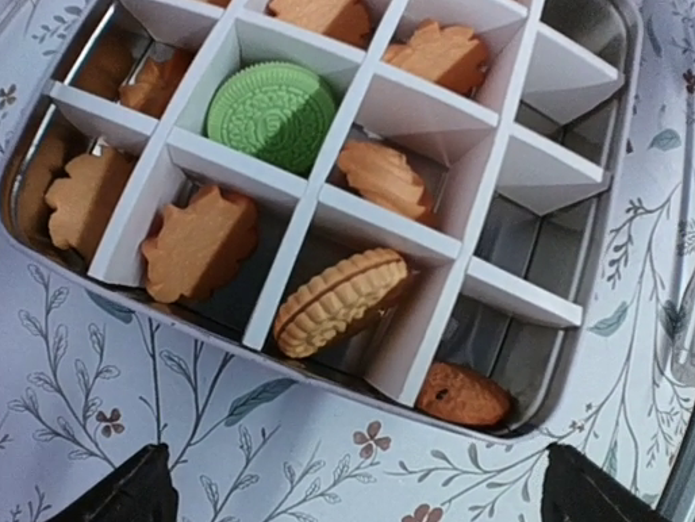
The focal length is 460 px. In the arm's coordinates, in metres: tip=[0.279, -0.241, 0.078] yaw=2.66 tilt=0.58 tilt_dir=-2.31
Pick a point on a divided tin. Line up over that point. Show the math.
Divided tin: pixel (596, 75)
Where the gripper would land: (325, 402)
Offset right in the image: about 0.096 m
Offset up in the image: about 0.121 m
Image right, in the arm's axes = (cos(yaw), sin(yaw)) = (cos(2.66), sin(2.66)) = (-0.886, 0.463)
Image up, in the arm's axes = (-sin(yaw), cos(yaw)) = (-0.463, -0.886)
Move = offset right * image right + offset up * image up = 0.096 * (-0.886, 0.463) + 0.121 * (-0.463, -0.886) = (-0.141, -0.063) m
Target = tip + move = (0.279, -0.241) + (-0.141, -0.063) = (0.138, -0.304) m
Length of the move = sqrt((-0.141)^2 + (-0.063)^2) = 0.154 m
Already lined up (within 0.02 m)? 0.154 >= 0.02, so no
